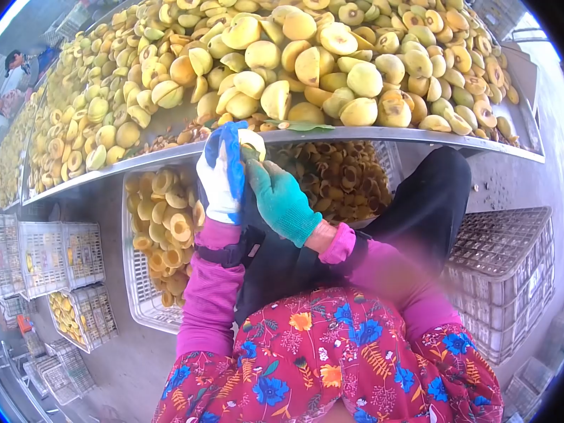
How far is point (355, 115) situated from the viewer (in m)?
0.311

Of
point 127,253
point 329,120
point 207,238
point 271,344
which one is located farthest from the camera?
point 127,253

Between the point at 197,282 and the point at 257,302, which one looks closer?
the point at 197,282

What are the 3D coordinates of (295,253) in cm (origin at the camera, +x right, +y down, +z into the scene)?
(2.3, 7.5, 38.0)

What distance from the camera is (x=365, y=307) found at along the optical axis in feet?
0.781

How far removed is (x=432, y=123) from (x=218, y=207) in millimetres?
388

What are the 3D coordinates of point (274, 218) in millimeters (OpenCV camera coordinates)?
(-9, 8, 255)

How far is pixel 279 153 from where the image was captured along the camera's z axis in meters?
0.592

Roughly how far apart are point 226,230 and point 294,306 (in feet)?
0.450

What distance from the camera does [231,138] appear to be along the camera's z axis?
0.251m

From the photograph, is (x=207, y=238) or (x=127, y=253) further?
(x=127, y=253)

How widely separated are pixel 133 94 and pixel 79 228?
85.3cm

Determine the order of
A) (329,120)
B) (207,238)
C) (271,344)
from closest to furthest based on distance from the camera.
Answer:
(271,344)
(207,238)
(329,120)

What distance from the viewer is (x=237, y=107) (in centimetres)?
35.0

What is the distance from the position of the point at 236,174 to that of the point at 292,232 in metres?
0.097

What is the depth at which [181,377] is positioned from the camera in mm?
181

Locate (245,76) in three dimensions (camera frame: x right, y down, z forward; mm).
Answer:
(-59, -233, 316)

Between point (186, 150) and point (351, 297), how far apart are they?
36.4cm

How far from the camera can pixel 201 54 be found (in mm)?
329

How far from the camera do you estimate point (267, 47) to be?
12.11 inches

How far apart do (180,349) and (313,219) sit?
26.4 cm

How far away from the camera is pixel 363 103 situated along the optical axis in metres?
0.302

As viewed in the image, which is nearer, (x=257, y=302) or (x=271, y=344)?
(x=271, y=344)
